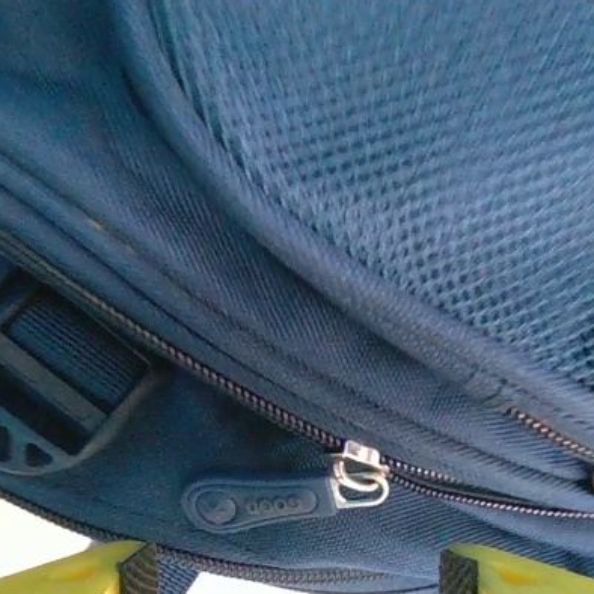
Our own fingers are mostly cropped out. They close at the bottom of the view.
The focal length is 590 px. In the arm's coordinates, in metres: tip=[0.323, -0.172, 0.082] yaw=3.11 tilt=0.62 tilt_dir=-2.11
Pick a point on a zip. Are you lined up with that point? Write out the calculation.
Zip: pixel (424, 480)
Going straight down, the gripper lands at: (258, 541)
Error right in the image ≈ 0.026 m
Error up in the image ≈ 0.014 m
Image right, in the arm's axes = (cos(yaw), sin(yaw)) = (cos(3.11), sin(3.11)) = (-1.000, 0.032)
Image up, in the arm's axes = (-sin(yaw), cos(yaw)) = (-0.032, -1.000)
Move = error right × image right + error up × image up = 0.026 × (-1.000, 0.032) + 0.014 × (-0.032, -1.000) = (-0.026, -0.013) m
New position = tip + move = (0.323, -0.172) + (-0.026, -0.013) = (0.297, -0.185) m
Length of the move = √((-0.026)² + (-0.013)²) = 0.029 m
Lined up (within 0.02 m)? 0.029 ≥ 0.02, so no
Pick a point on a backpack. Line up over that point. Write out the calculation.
Backpack: pixel (306, 294)
Going straight down, the gripper lands at: (258, 541)
Error right in the image ≈ -0.002 m
Error up in the image ≈ 0.043 m
Image right, in the arm's axes = (cos(yaw), sin(yaw)) = (cos(3.11), sin(3.11)) = (-1.000, 0.032)
Image up, in the arm's axes = (-sin(yaw), cos(yaw)) = (-0.032, -1.000)
Move = error right × image right + error up × image up = -0.002 × (-1.000, 0.032) + 0.043 × (-0.032, -1.000) = (0.001, -0.043) m
New position = tip + move = (0.323, -0.172) + (0.001, -0.043) = (0.324, -0.215) m
Length of the move = √(0.001² + (-0.043)²) = 0.043 m
Lined up before moving (within 0.02 m)? 0.043 ≥ 0.02, so no
